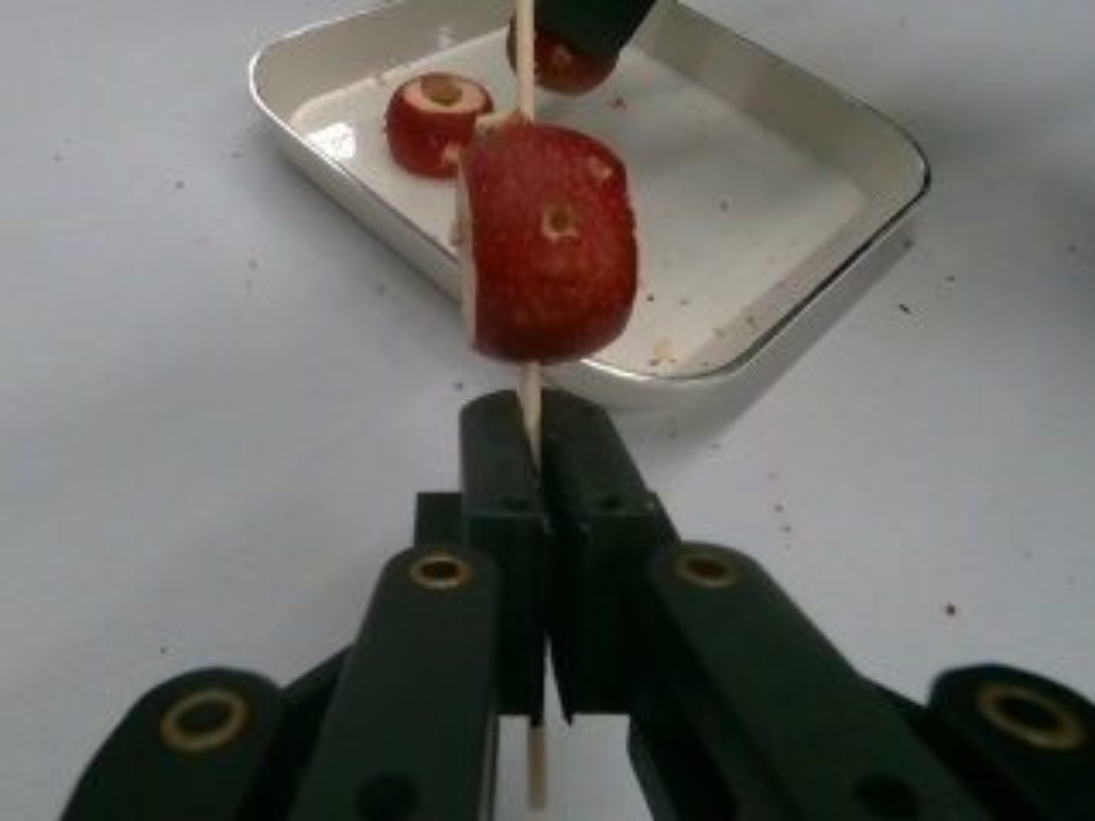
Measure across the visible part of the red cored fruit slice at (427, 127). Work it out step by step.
Real size ~ 2.8 cm
Endpoints: (406, 165), (457, 76)
Size in the image = sqrt((457 - 406)**2 + (165 - 76)**2) = 103 px
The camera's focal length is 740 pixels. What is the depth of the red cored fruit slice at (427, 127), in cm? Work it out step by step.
Distance = focal length * real size / size in the image = 740 * 2.8 / 103 = 20.1 cm
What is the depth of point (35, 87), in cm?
20.6
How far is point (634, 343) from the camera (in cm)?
17.2
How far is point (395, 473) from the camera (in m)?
0.146
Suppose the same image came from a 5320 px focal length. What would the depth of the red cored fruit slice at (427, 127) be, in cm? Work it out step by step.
Distance = focal length * real size / size in the image = 5320 * 2.8 / 103 = 144.6 cm
